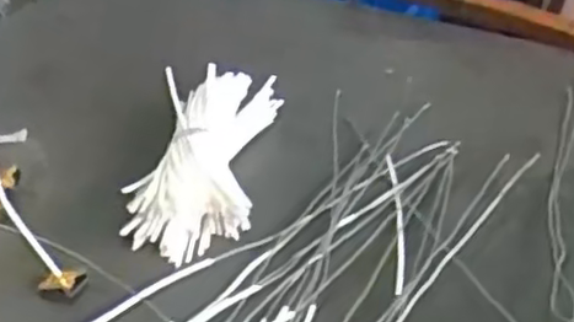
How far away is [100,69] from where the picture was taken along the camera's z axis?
3.809ft

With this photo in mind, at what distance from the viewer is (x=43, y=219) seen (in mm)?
822

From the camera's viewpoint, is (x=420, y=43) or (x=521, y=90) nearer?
(x=521, y=90)

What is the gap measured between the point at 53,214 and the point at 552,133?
0.532 metres

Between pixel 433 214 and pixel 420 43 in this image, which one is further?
pixel 420 43

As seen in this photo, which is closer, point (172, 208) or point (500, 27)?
point (172, 208)

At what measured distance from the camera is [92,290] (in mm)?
689

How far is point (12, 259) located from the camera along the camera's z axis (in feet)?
2.390

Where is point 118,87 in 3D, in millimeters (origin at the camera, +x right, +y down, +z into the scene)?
(-227, -99, 1119)

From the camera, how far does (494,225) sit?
0.775 metres

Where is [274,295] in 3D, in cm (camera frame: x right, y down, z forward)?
(-1.0, 11.1, 67.5)

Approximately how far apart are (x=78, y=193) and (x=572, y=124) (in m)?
0.537

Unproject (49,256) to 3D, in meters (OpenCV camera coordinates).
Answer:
(-0.201, 0.081, 0.702)

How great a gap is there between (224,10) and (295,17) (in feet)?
0.369

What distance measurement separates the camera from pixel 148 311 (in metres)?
0.659

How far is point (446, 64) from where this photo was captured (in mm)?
1070

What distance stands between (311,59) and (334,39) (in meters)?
0.062

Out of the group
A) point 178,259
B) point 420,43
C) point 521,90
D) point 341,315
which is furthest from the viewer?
point 420,43

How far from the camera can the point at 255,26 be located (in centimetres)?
119.0

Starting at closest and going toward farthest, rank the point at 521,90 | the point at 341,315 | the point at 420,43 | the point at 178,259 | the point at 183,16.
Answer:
the point at 341,315 < the point at 178,259 < the point at 521,90 < the point at 420,43 < the point at 183,16

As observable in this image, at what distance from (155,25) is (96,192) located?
48.2cm

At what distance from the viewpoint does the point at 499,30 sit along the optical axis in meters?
1.161

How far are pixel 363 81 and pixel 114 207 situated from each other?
0.419 meters
